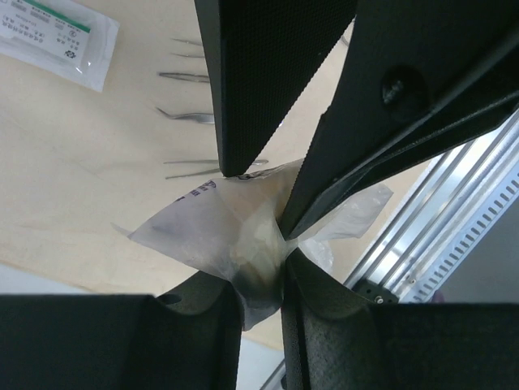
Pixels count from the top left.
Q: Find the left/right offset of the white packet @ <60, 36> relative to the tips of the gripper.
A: Left by 16.4 centimeters
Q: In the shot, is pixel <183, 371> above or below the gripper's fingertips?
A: Below
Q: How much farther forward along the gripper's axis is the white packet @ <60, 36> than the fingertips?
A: Roughly 17.9 centimeters
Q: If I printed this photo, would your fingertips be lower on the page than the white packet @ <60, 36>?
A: Yes
